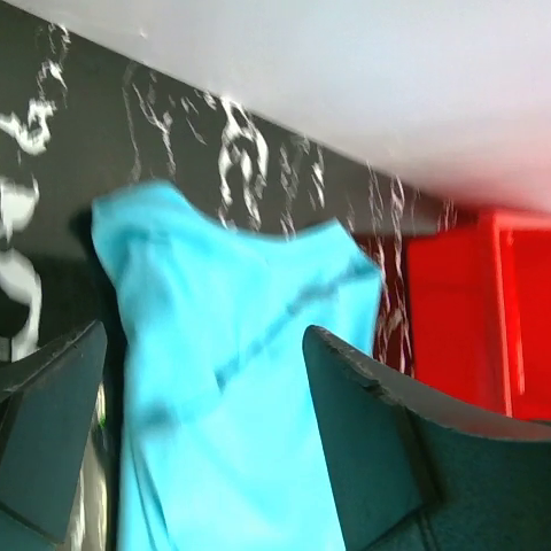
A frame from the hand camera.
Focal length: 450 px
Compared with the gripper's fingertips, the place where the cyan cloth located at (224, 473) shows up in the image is lower.
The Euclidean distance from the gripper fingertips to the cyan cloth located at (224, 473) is 10.6 cm.
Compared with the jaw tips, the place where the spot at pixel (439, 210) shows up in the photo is higher.
